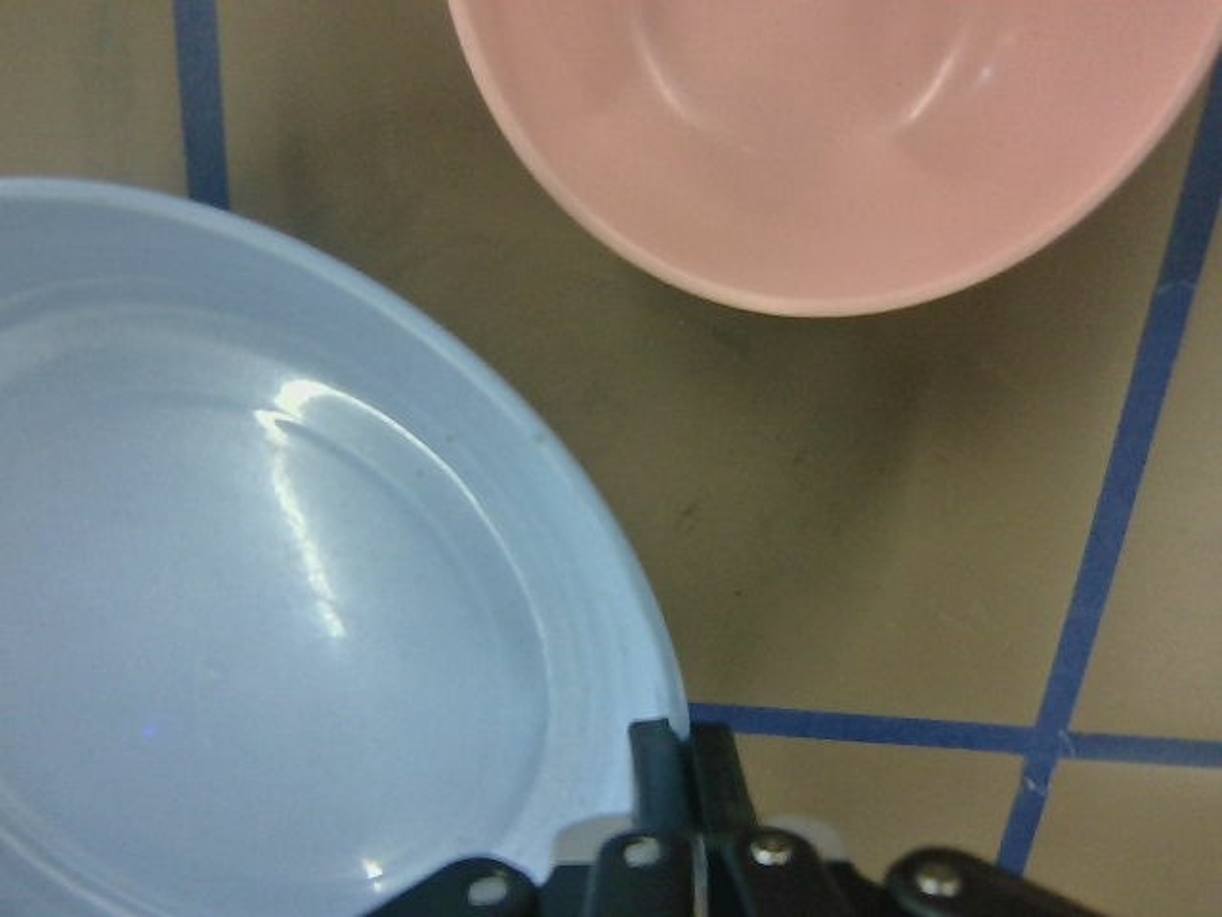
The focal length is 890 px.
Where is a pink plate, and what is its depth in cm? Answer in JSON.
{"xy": [791, 157], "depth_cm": 19.9}
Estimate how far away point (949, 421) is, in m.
0.23
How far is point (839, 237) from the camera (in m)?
0.18
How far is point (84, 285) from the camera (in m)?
0.15
